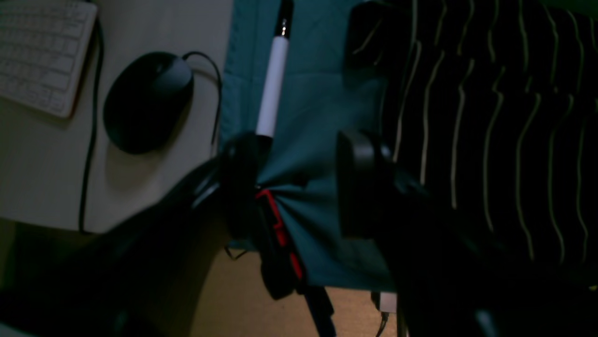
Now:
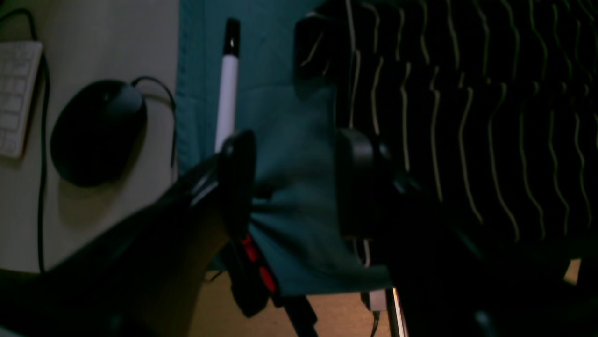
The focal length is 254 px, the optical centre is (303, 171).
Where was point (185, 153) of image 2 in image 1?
[226, 130]
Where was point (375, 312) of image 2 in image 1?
[384, 313]
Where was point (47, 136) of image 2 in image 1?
[100, 101]
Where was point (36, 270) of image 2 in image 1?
[76, 229]
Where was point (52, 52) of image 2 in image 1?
[107, 18]
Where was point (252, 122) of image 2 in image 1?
[296, 108]
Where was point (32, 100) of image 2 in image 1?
[88, 65]
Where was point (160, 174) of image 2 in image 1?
[201, 150]
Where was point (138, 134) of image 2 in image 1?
[183, 108]
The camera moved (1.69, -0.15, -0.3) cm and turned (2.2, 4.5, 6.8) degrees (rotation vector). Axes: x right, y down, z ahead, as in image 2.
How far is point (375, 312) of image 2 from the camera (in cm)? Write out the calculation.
In image 1: (384, 313)
Lens distortion: small
With the camera's turn undone = (384, 313) rotated by (-2.2, -4.5, -6.8) degrees = (381, 313)
Parallax in x = 381 - 375 = 6 px, too small to triangulate
Estimated depth ≈ 91.7 cm
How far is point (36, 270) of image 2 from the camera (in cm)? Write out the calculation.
In image 1: (76, 229)
Lens distortion: too large to triangulate
Estimated depth ≈ 24.2 cm
